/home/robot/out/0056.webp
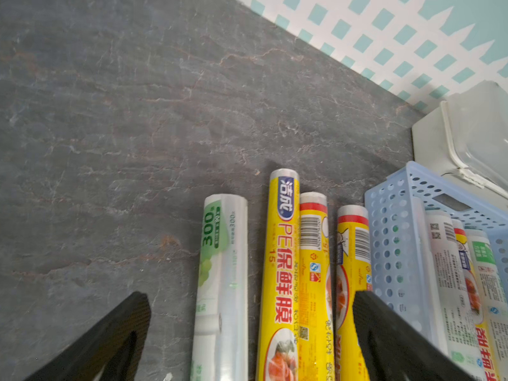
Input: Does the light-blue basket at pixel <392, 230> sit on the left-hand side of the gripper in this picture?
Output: Nope.
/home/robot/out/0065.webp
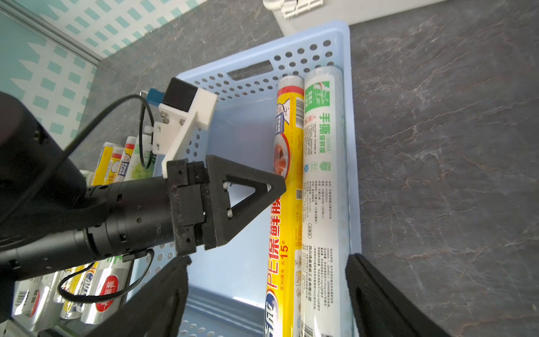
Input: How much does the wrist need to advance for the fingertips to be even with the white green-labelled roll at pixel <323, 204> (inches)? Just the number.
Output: 3.6
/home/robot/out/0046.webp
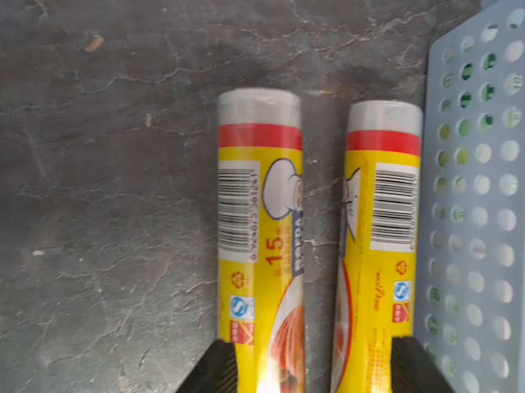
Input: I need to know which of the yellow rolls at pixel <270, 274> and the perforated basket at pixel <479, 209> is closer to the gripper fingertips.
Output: yellow rolls
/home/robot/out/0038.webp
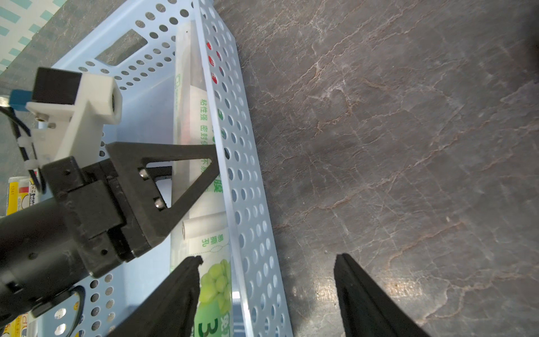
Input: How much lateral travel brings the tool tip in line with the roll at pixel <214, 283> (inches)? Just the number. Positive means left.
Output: 1.6
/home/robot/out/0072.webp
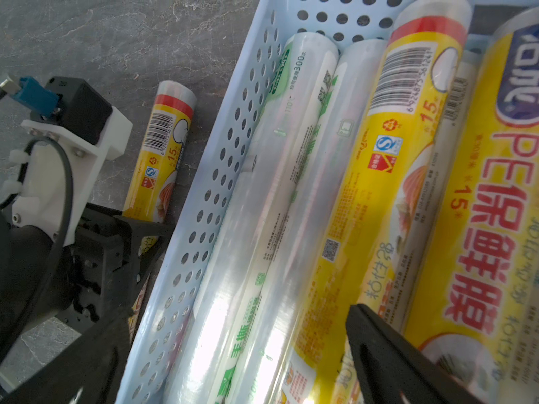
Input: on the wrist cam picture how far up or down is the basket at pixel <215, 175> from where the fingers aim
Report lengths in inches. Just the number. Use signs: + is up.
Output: 1.0
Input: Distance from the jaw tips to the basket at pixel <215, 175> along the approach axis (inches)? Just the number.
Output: 3.6
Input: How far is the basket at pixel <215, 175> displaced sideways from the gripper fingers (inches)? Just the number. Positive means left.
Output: 0.7
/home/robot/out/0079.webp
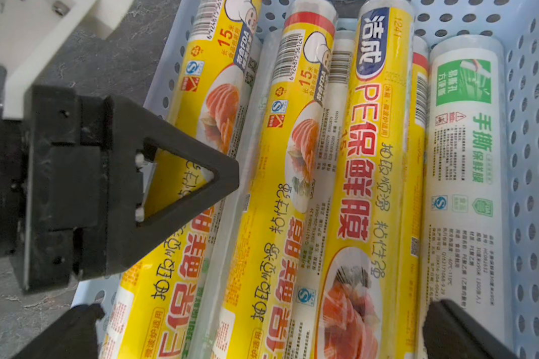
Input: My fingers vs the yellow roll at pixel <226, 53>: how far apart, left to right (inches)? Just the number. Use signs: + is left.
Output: 0.8
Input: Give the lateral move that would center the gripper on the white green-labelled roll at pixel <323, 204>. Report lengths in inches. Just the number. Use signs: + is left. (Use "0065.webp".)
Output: -2.3
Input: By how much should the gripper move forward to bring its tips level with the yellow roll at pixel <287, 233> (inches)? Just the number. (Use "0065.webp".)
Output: 3.6
